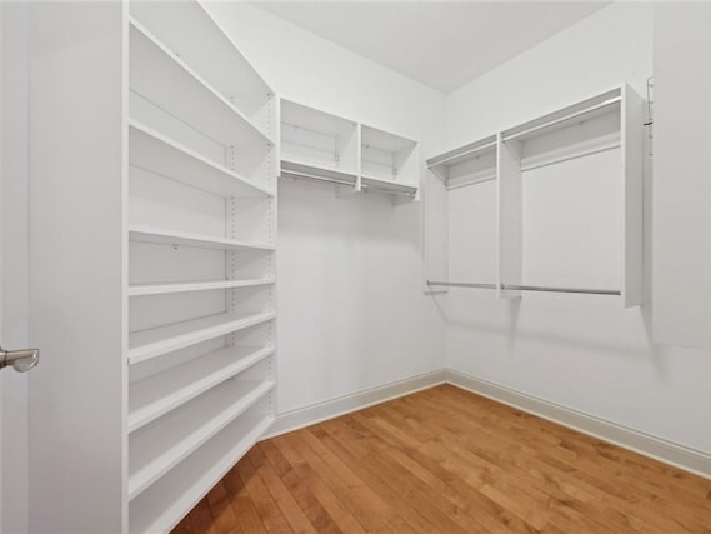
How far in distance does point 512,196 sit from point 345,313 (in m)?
1.50

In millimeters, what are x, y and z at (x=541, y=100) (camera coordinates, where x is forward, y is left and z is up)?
(2292, -1366, 1214)

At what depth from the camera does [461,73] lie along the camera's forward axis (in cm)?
269

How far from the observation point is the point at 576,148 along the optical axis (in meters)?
2.05

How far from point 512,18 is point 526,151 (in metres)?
0.86

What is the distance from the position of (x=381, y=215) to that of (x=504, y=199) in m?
0.92

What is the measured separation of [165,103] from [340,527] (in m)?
1.97

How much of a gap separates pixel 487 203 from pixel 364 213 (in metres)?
1.02

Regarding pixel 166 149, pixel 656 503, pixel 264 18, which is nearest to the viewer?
pixel 166 149

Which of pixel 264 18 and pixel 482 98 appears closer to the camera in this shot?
pixel 264 18

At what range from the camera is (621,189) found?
1.79 meters

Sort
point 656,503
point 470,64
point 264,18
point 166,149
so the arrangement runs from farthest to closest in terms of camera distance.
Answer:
point 470,64, point 264,18, point 656,503, point 166,149

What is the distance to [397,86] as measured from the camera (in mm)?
2705

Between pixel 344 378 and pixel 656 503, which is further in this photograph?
pixel 344 378

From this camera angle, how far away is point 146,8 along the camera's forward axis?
128cm

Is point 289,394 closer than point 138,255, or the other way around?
point 138,255

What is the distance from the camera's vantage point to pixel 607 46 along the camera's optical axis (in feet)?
6.40

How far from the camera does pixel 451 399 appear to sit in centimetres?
257

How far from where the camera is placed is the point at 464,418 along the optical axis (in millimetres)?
2235

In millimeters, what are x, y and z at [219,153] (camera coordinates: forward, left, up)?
(1853, 762, 640)

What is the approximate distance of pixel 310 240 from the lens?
2.28 m

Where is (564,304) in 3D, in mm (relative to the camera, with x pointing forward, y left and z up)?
(2145, -1437, -258)

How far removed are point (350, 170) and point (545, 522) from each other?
2086 millimetres
